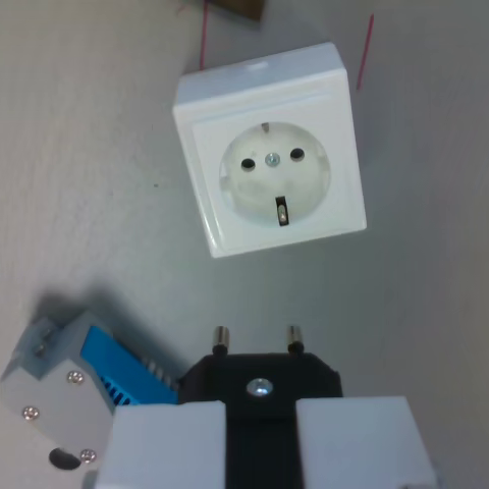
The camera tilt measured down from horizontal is 64 degrees.
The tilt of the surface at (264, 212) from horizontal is 73 degrees.
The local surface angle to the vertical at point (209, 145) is 88 degrees.
